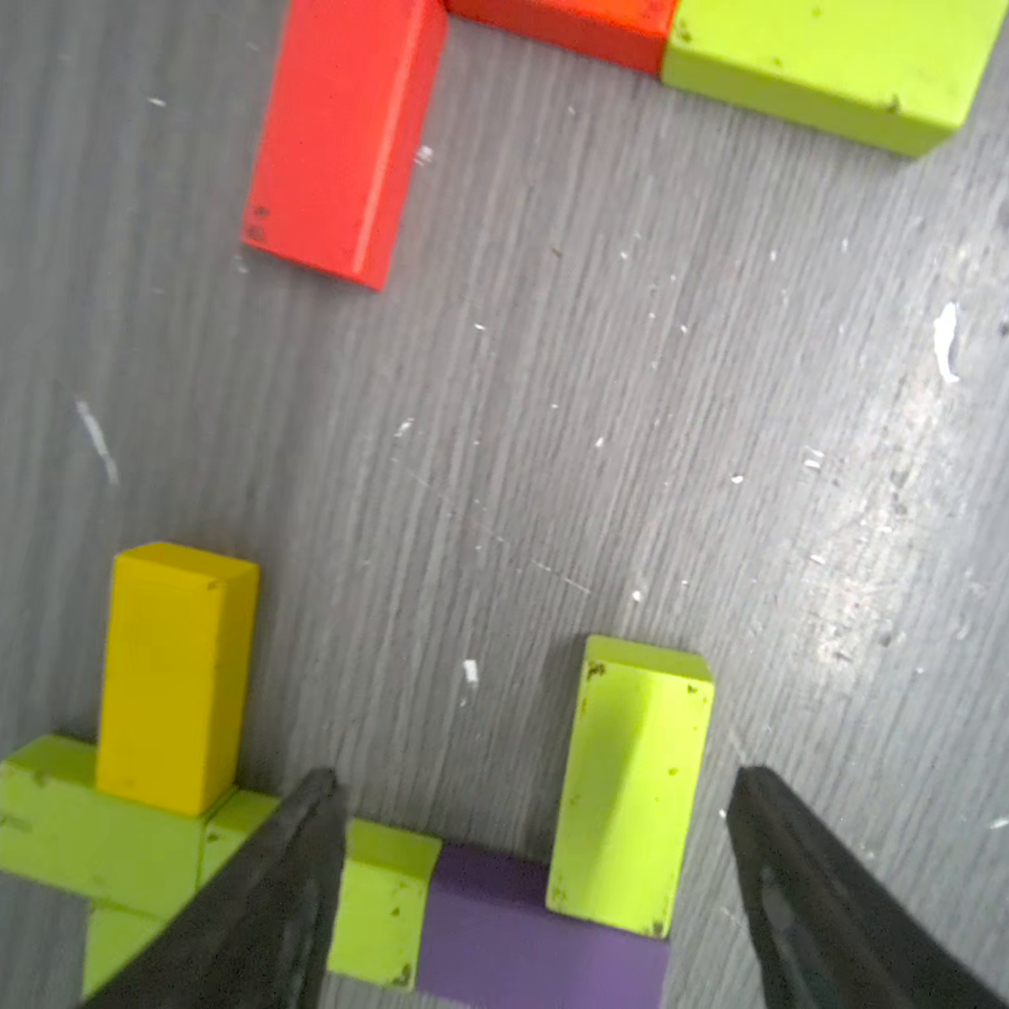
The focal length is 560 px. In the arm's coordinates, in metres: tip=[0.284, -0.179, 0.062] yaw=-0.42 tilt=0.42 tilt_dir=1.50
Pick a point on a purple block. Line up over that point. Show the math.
Purple block: at (506, 954)
Spot straight below the gripper: (560, 678)
Offset right in the picture: about -0.013 m
Offset up in the picture: about -0.063 m
Picture right, in the arm's axes = (cos(yaw), sin(yaw)) = (cos(-0.42), sin(-0.42)) = (0.913, -0.408)
Picture up, in the arm's axes = (-sin(yaw), cos(yaw)) = (0.408, 0.913)
Move = offset right * picture right + offset up * picture up = -0.013 * (0.913, -0.408) + (-0.063) * (0.408, 0.913) = (-0.038, -0.052) m
New position = tip + move = (0.284, -0.179) + (-0.038, -0.052) = (0.246, -0.231) m
Length of the move = sqrt((-0.038)^2 + (-0.052)^2) = 0.064 m
Lined up before the move (within 0.02 m)? 0.064 >= 0.02, so no
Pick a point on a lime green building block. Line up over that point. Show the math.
Lime green building block: at (113, 849)
Spot straight below the gripper: (560, 678)
Offset right in the picture: about -0.117 m
Offset up in the picture: about -0.044 m
Picture right, in the arm's axes = (cos(yaw), sin(yaw)) = (cos(-0.42), sin(-0.42)) = (0.913, -0.408)
Picture up, in the arm's axes = (-sin(yaw), cos(yaw)) = (0.408, 0.913)
Move = offset right * picture right + offset up * picture up = -0.117 * (0.913, -0.408) + (-0.044) * (0.408, 0.913) = (-0.125, 0.008) m
New position = tip + move = (0.284, -0.179) + (-0.125, 0.008) = (0.159, -0.171) m
Length of the move = sqrt((-0.125)^2 + 0.008^2) = 0.125 m
Lined up before the move (within 0.02 m)? 0.125 >= 0.02, so no
